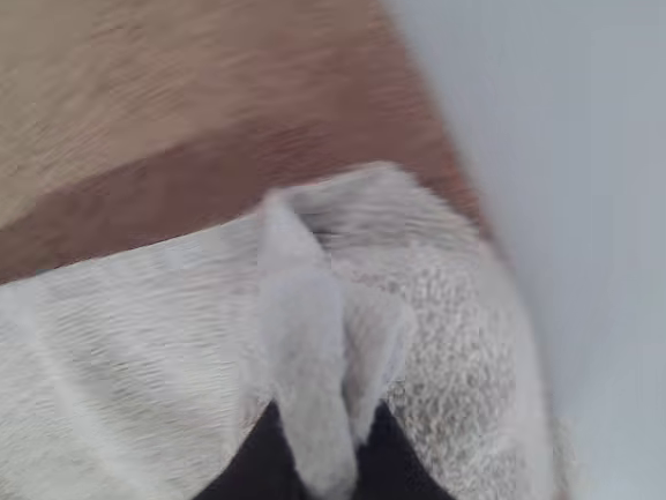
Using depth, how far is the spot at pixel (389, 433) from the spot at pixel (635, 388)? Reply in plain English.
The distance of the spot at pixel (389, 433) from the spot at pixel (635, 388) is about 11.5 centimetres.
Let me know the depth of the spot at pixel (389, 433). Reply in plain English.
The estimated depth of the spot at pixel (389, 433) from the camera is 7.6 centimetres.
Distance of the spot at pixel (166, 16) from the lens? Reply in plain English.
Looking through the camera, the spot at pixel (166, 16) is about 14.8 centimetres away.
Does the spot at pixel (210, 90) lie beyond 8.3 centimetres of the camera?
Yes.
